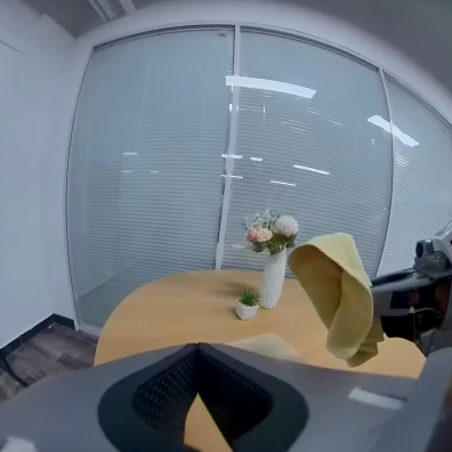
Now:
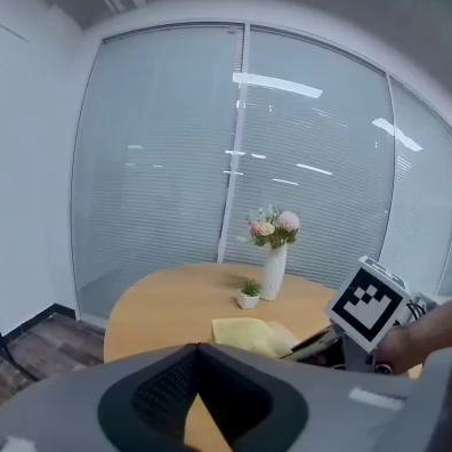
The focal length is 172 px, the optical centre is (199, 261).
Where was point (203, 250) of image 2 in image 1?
[201, 256]
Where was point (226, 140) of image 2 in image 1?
[220, 144]
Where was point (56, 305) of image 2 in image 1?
[55, 315]
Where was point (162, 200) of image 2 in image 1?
[158, 207]
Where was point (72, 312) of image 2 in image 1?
[71, 322]
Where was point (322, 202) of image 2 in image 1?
[321, 203]
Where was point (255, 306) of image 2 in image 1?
[254, 316]
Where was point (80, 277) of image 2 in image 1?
[78, 287]
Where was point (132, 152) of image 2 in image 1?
[128, 159]
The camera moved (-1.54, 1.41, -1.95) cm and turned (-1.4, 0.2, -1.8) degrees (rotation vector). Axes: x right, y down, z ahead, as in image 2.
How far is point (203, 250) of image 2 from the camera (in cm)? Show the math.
Same point in image 1: (201, 256)
Lens distortion: small
Corrected for the turn = (201, 256) rotated by (1.4, -0.2, 1.8) degrees = (201, 252)
Shift in x = 201 - 203 = -2 px, too small to triangulate
Estimated depth ≈ 100.1 cm
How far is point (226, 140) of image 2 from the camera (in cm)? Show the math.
Same point in image 1: (220, 144)
Lens distortion: too large to triangulate
Estimated depth ≈ 82.6 cm
